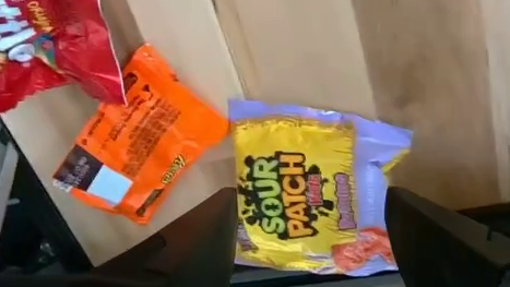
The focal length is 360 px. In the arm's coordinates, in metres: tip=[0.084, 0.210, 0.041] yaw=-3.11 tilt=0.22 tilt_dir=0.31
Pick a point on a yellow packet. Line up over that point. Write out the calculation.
Yellow packet: pixel (303, 198)
Where the gripper would land: (328, 154)
Error right in the picture ≈ -0.009 m
Error up in the picture ≈ -0.020 m
Picture right, in the arm's axes = (cos(yaw), sin(yaw)) = (cos(-3.11), sin(-3.11)) = (-1.000, -0.032)
Picture up, in the arm's axes = (-sin(yaw), cos(yaw)) = (0.032, -1.000)
Move = error right · picture right + error up · picture up = -0.009 · (-1.000, -0.032) + (-0.020) · (0.032, -1.000) = (0.008, 0.020) m
Target = tip + move = (0.084, 0.210) + (0.008, 0.020) = (0.092, 0.230) m
Distance to move = √(0.008² + 0.020²) = 0.022 m
Lined up before moving (within 0.02 m)? 0.022 ≥ 0.02, so no
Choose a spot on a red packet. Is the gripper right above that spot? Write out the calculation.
Red packet: pixel (21, 20)
Where the gripper would land: (328, 154)
Error right in the picture ≈ -0.112 m
Error up in the picture ≈ 0.049 m
Picture right, in the arm's axes = (cos(yaw), sin(yaw)) = (cos(-3.11), sin(-3.11)) = (-1.000, -0.032)
Picture up, in the arm's axes = (-sin(yaw), cos(yaw)) = (0.032, -1.000)
Move = error right · picture right + error up · picture up = -0.112 · (-1.000, -0.032) + 0.049 · (0.032, -1.000) = (0.114, -0.045) m
Target = tip + move = (0.084, 0.210) + (0.114, -0.045) = (0.198, 0.165) m
Distance to move = √(0.114² + (-0.045)²) = 0.123 m
Lined up (within 0.02 m)? 0.123 ≥ 0.02, so no
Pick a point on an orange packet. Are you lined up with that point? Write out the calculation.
Orange packet: pixel (140, 146)
Where the gripper would land: (328, 154)
Error right in the picture ≈ -0.083 m
Error up in the picture ≈ -0.006 m (as if seen from straight overhead; perspective puts the point's pixel above the landing spot)
Picture right, in the arm's axes = (cos(yaw), sin(yaw)) = (cos(-3.11), sin(-3.11)) = (-1.000, -0.032)
Picture up, in the arm's axes = (-sin(yaw), cos(yaw)) = (0.032, -1.000)
Move = error right · picture right + error up · picture up = -0.083 · (-1.000, -0.032) + (-0.006) · (0.032, -1.000) = (0.083, 0.009) m
Target = tip + move = (0.084, 0.210) + (0.083, 0.009) = (0.167, 0.219) m
Distance to move = √(0.083² + 0.009²) = 0.083 m
Lined up (within 0.02 m)? 0.083 ≥ 0.02, so no
